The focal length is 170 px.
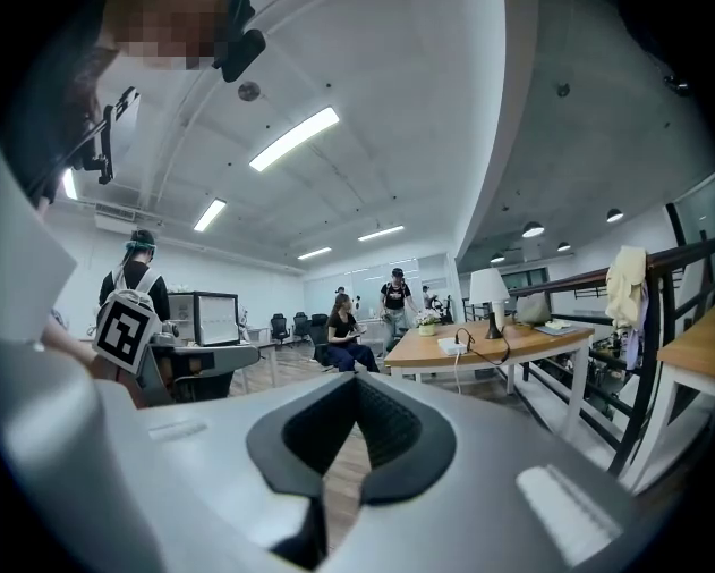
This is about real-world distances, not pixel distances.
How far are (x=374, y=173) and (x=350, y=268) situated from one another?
303.3 cm

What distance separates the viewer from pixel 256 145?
2071 millimetres

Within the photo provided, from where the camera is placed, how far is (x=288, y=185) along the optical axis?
3188 mm

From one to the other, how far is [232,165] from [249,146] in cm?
53.4

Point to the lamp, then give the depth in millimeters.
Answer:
(490, 294), 701 millimeters

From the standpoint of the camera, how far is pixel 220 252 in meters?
3.74

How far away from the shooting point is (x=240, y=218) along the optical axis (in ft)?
12.66

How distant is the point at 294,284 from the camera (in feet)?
20.37

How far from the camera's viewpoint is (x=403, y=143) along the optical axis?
2.43 metres

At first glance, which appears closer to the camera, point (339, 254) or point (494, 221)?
point (494, 221)

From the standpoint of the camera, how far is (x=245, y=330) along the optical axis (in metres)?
3.35

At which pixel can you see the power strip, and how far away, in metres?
(452, 346), 0.662 metres

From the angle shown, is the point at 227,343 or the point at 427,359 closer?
the point at 427,359

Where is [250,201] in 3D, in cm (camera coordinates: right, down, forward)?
(-246.4, -197.3, 336.6)

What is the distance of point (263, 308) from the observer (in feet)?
16.27

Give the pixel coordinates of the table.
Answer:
(527,345)

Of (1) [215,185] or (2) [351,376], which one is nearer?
(2) [351,376]

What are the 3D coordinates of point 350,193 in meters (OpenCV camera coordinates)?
(-0.161, -2.183, 3.735)

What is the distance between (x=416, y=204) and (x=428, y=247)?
124.7 cm

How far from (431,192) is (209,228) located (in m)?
6.03
